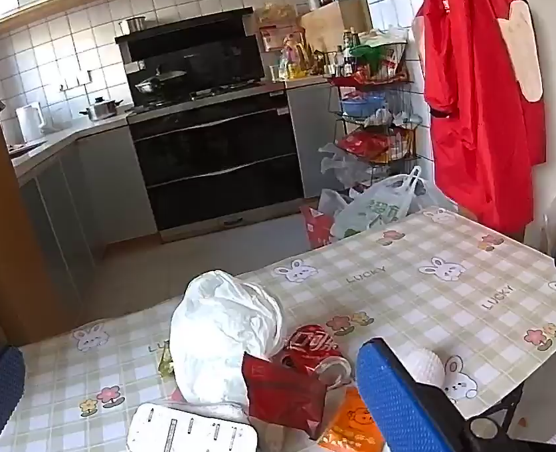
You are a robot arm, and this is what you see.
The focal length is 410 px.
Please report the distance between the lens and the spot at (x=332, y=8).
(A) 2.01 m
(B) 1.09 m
(A)
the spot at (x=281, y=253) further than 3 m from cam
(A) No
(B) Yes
(A)
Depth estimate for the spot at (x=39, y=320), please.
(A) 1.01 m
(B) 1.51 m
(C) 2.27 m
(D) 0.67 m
(A)
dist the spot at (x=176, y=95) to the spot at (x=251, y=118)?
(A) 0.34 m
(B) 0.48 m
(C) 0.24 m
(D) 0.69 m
(B)
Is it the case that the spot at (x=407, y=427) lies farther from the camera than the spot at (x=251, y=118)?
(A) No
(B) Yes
(A)
